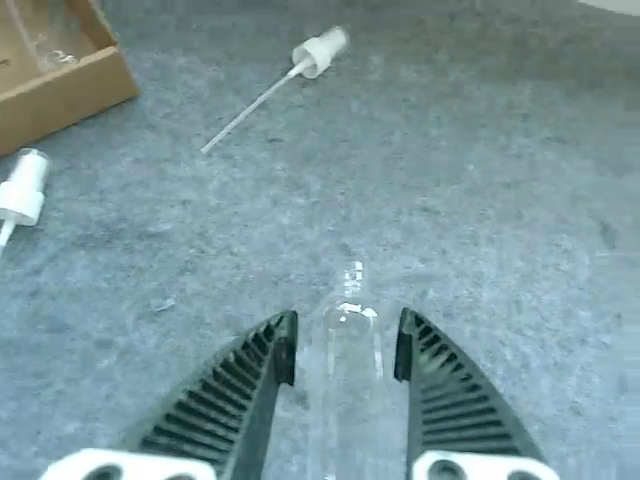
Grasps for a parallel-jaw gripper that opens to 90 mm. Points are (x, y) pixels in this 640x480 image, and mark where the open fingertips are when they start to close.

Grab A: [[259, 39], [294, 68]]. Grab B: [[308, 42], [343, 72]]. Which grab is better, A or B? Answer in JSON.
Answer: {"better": "B", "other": "finger_hits_object"}

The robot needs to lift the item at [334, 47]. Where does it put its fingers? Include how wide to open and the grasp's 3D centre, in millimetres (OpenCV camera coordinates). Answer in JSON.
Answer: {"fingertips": [[293, 45], [337, 85]], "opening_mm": 46, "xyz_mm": [-12, -126, 323]}

